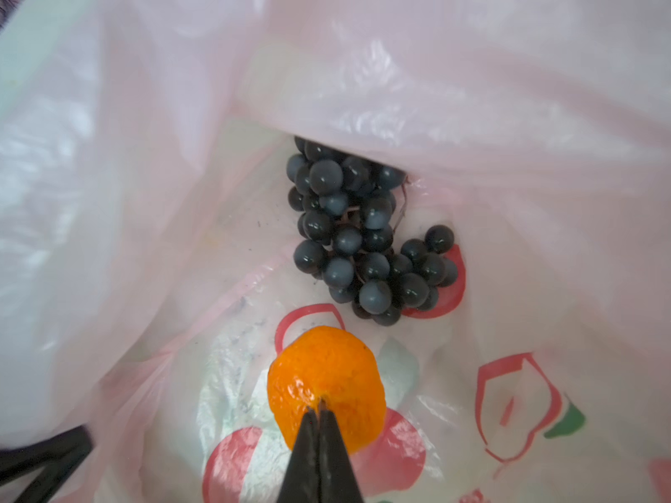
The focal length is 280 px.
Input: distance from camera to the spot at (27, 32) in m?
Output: Around 0.266 metres.
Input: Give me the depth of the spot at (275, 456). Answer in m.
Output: Estimated at 0.175 metres.
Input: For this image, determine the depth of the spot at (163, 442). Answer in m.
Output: It's 0.179 metres away.
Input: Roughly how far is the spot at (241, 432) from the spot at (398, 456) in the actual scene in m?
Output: ~0.101 metres
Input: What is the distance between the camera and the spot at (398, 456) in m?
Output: About 0.172 metres from the camera.
